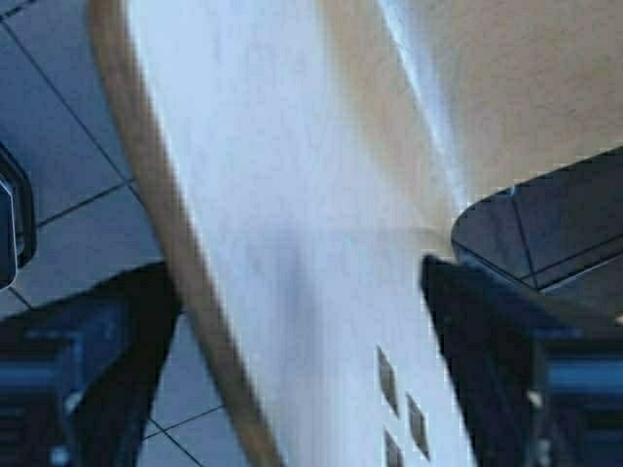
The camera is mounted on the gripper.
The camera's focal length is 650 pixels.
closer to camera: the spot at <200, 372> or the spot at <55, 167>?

the spot at <55, 167>

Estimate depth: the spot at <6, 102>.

89.2 cm

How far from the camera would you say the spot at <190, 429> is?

126.4 cm

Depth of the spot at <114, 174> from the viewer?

96.3 cm

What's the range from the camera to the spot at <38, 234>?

100.1 cm

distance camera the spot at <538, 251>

111.2 cm

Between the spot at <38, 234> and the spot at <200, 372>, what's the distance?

37.3 cm

